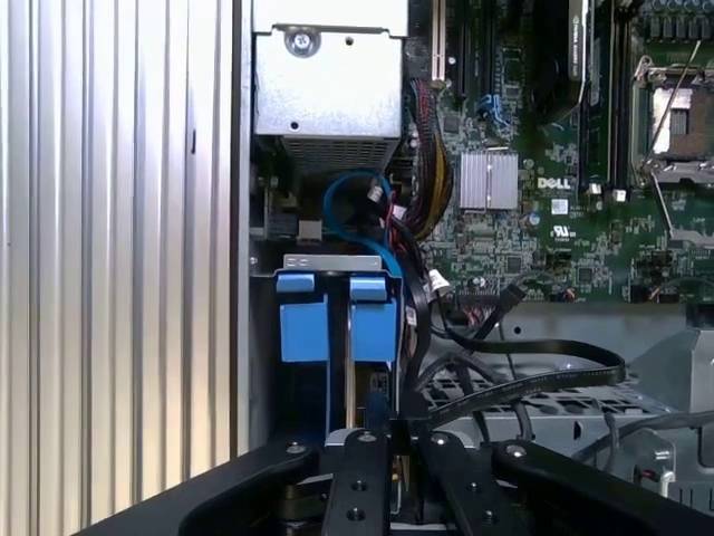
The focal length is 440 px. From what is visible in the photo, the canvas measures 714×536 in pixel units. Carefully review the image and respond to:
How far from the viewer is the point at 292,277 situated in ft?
0.64

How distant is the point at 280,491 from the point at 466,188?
274 millimetres

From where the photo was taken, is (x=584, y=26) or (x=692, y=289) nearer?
(x=584, y=26)

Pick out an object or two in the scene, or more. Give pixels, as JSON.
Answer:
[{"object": "flat black wire", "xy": [524, 385]}]

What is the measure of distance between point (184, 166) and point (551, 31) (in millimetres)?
281

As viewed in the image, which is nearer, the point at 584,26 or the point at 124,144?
the point at 584,26

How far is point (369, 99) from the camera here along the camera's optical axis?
0.614ft

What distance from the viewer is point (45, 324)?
0.34 metres

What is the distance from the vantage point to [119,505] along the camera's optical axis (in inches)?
13.69

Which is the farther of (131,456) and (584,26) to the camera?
(131,456)

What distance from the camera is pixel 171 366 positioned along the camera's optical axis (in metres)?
0.35

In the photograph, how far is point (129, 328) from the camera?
1.129 ft

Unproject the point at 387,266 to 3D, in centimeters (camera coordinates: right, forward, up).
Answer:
(1.6, 24.3, 0.3)

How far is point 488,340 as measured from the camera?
0.34 metres

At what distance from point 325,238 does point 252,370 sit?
0.284 feet

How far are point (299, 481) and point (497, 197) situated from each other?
275 mm

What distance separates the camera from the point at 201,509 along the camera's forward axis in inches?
3.34

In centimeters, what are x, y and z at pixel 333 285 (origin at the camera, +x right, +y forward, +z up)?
(-1.2, 20.6, -0.6)
